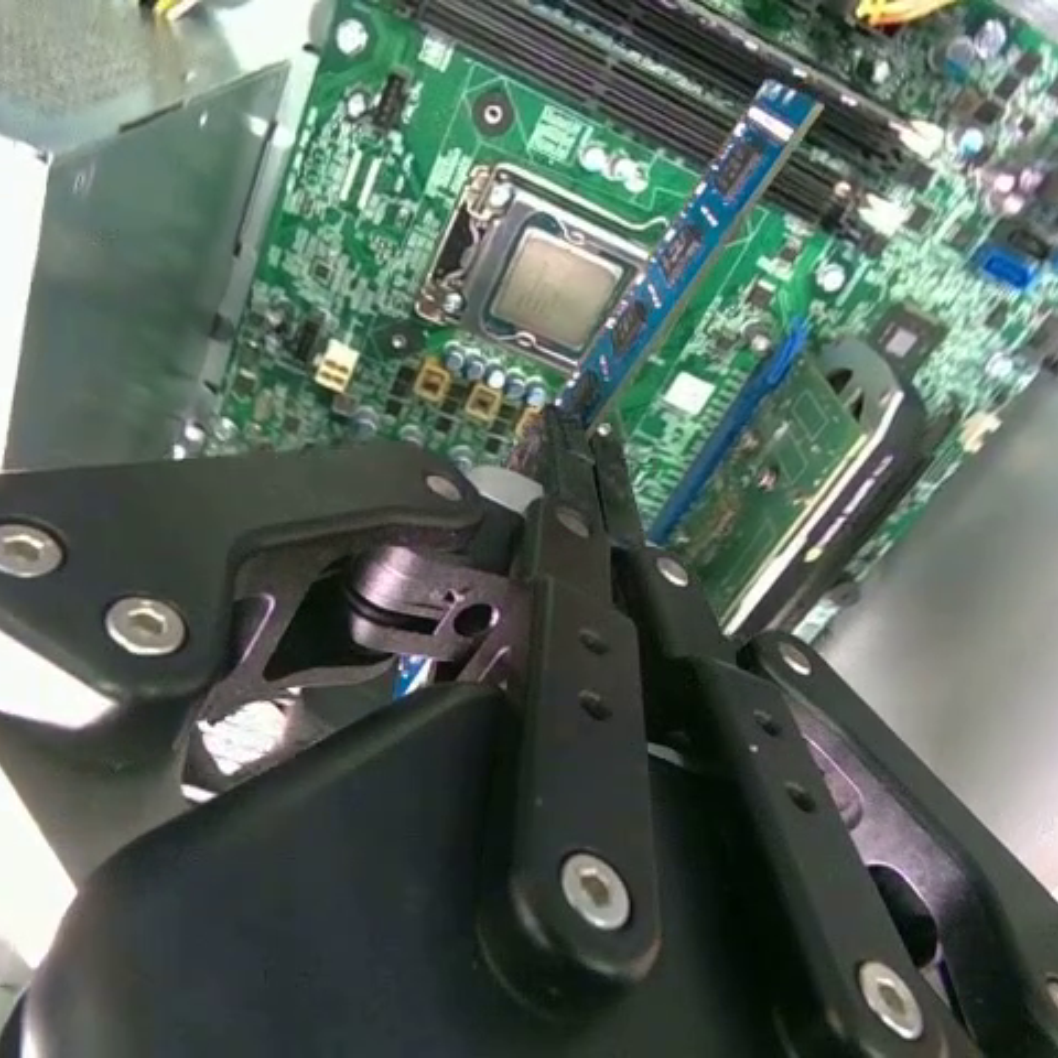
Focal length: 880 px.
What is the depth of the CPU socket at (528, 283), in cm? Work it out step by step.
True span ~ 4.9 cm
Opposite edges: (503, 343), (568, 193)
Apparent span = sqrt((568 - 503)**2 + (343 - 193)**2) = 163 px
Distance = focal length * true span / apparent span = 880 * 4.9 / 163 = 26.5 cm
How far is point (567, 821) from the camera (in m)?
0.070
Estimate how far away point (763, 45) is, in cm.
23.2
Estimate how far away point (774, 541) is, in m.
0.241
